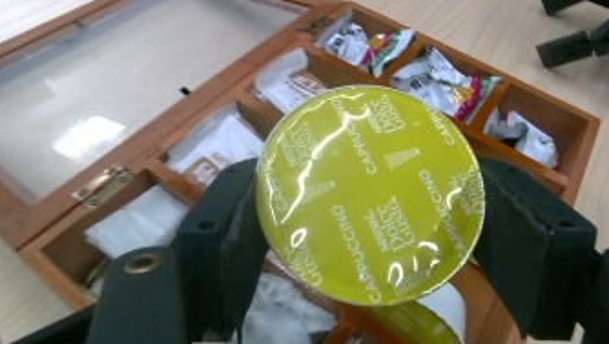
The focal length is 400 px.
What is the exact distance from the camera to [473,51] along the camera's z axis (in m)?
0.358

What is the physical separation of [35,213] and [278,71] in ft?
0.481

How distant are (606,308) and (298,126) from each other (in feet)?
0.225

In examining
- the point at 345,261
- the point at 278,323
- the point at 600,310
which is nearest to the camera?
the point at 600,310

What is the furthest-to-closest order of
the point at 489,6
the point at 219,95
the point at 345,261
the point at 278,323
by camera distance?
1. the point at 489,6
2. the point at 219,95
3. the point at 278,323
4. the point at 345,261

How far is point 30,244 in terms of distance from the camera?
0.178m

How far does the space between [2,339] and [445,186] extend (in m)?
0.226

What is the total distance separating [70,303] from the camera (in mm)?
165

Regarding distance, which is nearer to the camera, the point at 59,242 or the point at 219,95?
the point at 59,242

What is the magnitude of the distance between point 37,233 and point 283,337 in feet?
0.391

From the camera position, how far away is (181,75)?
309mm

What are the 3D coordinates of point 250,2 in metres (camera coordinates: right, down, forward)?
(-0.045, -0.144, 0.335)

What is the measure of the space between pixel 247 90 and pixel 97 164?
89mm

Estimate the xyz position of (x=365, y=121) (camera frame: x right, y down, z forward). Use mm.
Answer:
(15, -12, 93)

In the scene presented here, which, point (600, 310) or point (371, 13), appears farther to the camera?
point (371, 13)

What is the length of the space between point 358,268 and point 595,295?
43 millimetres

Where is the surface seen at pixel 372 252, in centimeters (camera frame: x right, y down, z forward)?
(1.5, 1.7, 8.6)

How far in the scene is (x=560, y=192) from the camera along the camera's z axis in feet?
0.684

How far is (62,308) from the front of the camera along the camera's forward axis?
0.697 feet

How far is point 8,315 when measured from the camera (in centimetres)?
21.0

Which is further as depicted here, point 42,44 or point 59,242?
point 42,44

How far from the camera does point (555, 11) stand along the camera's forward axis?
1.289ft

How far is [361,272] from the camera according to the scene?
85 millimetres
